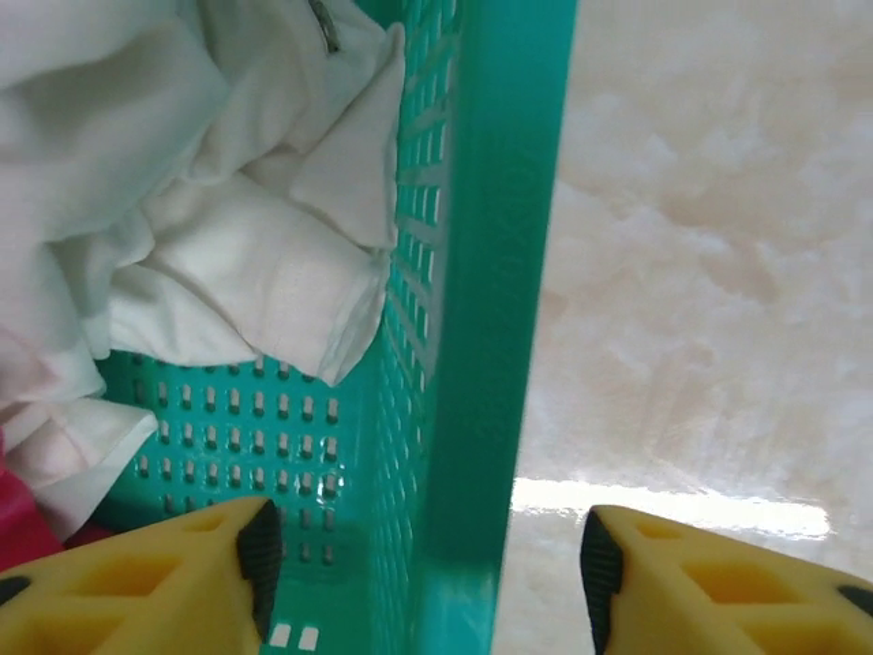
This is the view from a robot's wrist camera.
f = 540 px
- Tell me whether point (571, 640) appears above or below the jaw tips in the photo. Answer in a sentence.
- In the photo, point (571, 640) is below the jaw tips.
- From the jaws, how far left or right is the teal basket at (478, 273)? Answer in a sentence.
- Taken left-right from the claw, the teal basket at (478, 273) is located 6mm right.
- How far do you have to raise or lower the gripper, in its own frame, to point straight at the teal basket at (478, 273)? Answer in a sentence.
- The TCP, moving up or down in the tool frame to center on the teal basket at (478, 273), needs to go 46mm up.
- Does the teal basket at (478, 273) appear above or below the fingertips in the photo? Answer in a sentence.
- The teal basket at (478, 273) appears above the fingertips in the photo.
